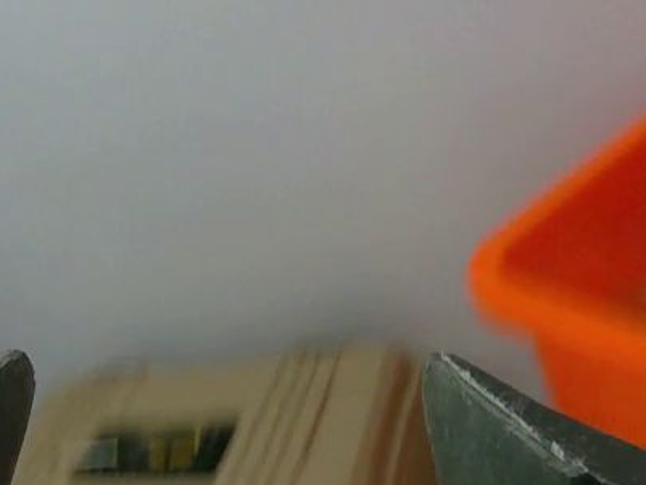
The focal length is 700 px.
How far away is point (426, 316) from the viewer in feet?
2.26

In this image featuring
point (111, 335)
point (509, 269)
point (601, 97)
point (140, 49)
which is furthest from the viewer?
point (111, 335)

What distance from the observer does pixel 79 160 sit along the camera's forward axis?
702 millimetres

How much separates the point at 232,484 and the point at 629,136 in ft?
1.22

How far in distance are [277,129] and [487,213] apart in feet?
0.64

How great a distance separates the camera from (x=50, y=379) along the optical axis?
0.91 meters

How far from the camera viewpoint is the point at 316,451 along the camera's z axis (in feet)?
1.77

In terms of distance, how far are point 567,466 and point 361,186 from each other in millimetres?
553

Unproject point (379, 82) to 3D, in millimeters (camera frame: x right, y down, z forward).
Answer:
(44, -128, 581)

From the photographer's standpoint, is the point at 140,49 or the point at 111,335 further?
the point at 111,335

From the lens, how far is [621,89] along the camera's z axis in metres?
0.54

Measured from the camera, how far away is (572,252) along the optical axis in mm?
414

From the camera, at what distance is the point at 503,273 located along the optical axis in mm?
380

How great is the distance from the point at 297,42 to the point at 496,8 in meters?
0.16

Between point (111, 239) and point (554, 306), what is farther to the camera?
point (111, 239)

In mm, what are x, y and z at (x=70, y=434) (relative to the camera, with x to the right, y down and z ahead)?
(-256, 194, 675)

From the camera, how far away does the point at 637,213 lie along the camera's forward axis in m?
0.44

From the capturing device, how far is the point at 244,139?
2.098ft

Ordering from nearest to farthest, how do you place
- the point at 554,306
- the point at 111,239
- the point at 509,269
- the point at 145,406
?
the point at 554,306 → the point at 509,269 → the point at 145,406 → the point at 111,239

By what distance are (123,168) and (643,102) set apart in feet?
1.51

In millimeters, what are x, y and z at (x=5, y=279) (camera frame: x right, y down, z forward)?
(-394, 45, 830)

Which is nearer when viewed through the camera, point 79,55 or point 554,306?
point 554,306

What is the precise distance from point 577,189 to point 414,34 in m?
0.20
